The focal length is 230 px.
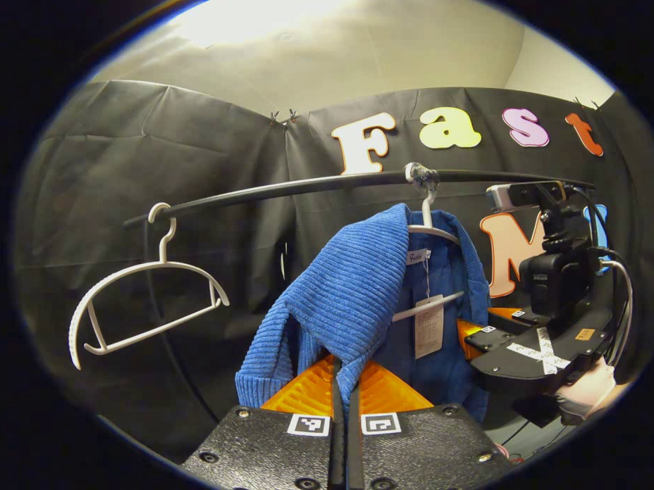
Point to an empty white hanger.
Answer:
(141, 304)

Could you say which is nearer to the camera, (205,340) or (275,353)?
(275,353)

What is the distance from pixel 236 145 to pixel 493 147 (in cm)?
93.0

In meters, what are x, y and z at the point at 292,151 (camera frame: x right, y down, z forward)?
(-0.161, -0.478, 0.932)

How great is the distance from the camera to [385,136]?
73.4 centimetres

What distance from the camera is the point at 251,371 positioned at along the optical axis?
0.337ft

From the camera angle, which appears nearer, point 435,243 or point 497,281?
point 435,243

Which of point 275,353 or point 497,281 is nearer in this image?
point 275,353

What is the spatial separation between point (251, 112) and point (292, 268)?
2.613 feet

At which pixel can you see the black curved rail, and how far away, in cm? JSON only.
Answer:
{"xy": [317, 184], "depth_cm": 24.1}

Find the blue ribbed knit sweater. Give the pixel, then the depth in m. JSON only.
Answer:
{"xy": [345, 297], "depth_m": 0.117}

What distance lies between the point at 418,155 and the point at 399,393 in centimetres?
79.6

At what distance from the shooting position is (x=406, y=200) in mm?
704

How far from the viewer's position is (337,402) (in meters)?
0.078

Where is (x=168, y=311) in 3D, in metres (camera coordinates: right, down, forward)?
(-0.414, 0.189, 0.454)

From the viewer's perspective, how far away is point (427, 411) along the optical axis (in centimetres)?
5.6

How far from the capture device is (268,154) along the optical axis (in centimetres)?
86.6

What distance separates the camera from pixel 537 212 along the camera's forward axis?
1.564ft

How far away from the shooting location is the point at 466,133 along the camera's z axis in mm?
593

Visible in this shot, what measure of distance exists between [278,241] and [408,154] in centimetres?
59.4
